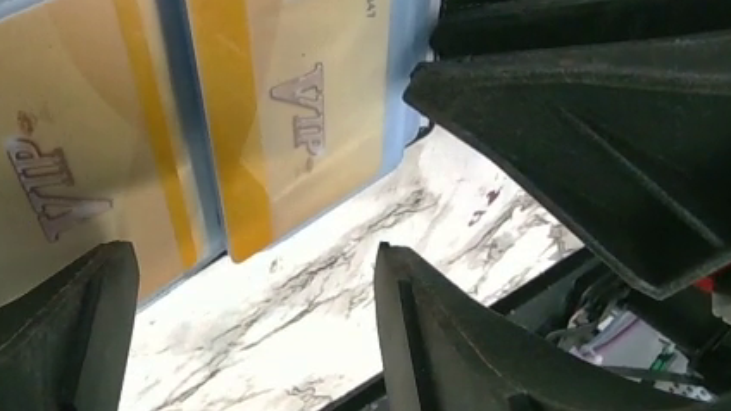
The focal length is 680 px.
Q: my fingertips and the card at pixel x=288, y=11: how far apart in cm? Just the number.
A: 5.4
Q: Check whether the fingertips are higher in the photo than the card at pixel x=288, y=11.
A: no
